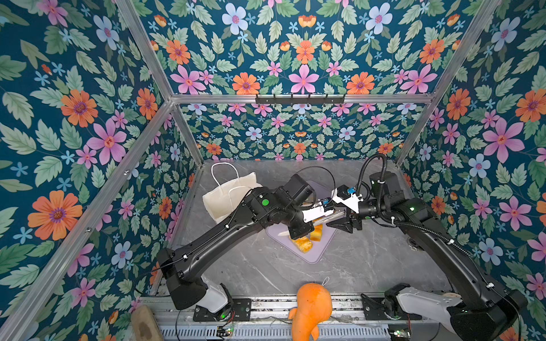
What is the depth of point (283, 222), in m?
0.54
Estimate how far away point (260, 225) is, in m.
0.45
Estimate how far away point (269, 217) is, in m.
0.45
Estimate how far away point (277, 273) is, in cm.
84.6
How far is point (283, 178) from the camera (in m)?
1.15
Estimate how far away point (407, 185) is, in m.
1.18
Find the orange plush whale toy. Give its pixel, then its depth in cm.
(314, 306), 68.7 cm
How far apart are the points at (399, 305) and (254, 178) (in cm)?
65.0
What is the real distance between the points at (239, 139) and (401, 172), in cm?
96.8
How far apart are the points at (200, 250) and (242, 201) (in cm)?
12.6
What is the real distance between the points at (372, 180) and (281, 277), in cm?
53.8
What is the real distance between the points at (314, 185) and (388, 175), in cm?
58.4
